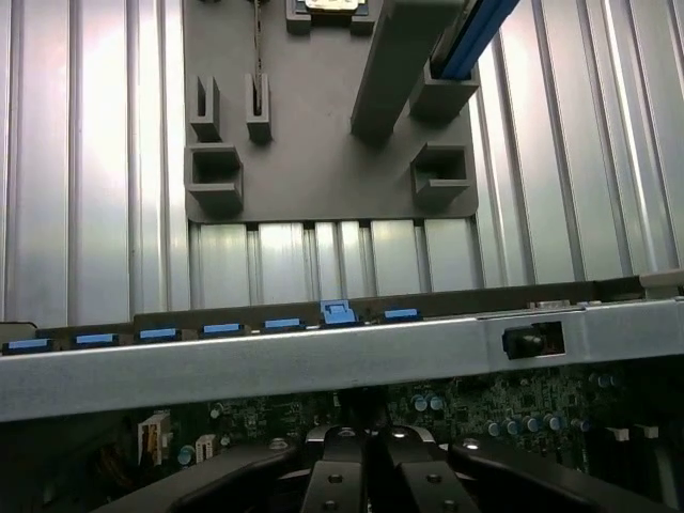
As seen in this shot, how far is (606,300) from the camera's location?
28.3 cm

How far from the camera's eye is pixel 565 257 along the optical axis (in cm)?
31.5

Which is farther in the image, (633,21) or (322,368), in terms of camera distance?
(633,21)

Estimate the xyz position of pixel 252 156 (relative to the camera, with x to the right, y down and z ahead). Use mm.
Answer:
(-64, -76, 303)

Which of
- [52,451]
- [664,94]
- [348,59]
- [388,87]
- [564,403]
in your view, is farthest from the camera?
[664,94]

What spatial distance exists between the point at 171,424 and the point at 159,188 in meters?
0.160

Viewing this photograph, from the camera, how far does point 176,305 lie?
11.18 inches

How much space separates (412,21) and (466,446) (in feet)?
0.575

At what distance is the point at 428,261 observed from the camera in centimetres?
30.7

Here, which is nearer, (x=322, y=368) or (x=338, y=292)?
(x=322, y=368)

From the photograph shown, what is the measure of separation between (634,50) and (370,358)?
39.0 centimetres

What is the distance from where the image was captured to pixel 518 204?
320 mm

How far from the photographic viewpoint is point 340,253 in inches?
11.87

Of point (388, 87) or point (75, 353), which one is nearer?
point (75, 353)

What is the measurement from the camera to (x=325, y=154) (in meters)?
0.308

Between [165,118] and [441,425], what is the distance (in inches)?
11.39

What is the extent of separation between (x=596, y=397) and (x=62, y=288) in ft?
1.202

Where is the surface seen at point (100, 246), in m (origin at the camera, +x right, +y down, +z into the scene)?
(-0.164, -0.011, 0.286)

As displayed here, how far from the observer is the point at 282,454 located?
0.314 feet

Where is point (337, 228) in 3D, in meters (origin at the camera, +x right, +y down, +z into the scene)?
(-0.003, -0.024, 0.305)

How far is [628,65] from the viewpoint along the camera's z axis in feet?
1.143

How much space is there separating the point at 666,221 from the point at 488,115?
0.163 meters

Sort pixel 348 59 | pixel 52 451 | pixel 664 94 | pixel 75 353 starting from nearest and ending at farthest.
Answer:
pixel 75 353
pixel 52 451
pixel 348 59
pixel 664 94
